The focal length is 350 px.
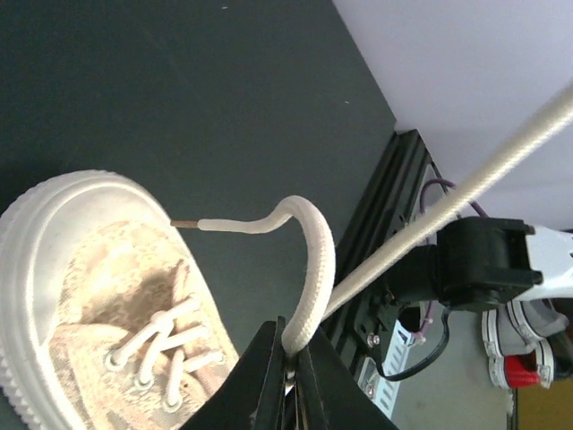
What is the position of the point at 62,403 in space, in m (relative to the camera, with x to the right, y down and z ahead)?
(-0.093, 0.077, 0.144)

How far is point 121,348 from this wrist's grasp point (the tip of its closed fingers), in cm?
9.8

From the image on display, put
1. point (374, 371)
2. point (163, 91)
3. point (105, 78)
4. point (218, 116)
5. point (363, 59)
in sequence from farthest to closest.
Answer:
point (363, 59), point (374, 371), point (218, 116), point (163, 91), point (105, 78)

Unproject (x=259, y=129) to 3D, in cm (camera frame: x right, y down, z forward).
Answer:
(-2.6, -8.2, 32.8)

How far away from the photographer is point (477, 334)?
2.048 ft

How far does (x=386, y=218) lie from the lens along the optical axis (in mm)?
464

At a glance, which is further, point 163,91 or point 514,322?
point 514,322

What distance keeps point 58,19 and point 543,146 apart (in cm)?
66.1

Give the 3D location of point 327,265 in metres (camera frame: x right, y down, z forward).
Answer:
(0.009, 0.011, 0.081)

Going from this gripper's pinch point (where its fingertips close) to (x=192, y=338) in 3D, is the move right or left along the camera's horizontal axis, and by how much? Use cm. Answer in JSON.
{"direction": "left", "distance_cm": 4.8}

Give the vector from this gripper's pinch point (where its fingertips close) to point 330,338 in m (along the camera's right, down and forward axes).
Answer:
(0.041, 0.083, 0.242)

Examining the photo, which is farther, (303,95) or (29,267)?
(303,95)

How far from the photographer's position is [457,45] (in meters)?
0.508

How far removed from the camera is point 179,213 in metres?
0.251

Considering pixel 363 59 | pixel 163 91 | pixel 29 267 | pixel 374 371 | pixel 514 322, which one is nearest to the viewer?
pixel 29 267

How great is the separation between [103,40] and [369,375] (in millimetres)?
376

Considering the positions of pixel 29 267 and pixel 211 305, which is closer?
pixel 29 267

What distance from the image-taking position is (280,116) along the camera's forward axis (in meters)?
0.355

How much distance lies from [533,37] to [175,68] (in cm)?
48.1

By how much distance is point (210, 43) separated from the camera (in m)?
0.306

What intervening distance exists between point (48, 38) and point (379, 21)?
1.509ft

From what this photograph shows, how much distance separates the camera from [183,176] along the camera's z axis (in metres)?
0.259

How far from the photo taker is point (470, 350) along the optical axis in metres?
0.585

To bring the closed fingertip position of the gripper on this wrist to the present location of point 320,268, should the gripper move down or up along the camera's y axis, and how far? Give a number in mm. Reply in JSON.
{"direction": "up", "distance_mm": 22}

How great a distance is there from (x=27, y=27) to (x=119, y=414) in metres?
0.218

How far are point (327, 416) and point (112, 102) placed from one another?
0.242 meters

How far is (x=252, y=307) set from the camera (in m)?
0.281
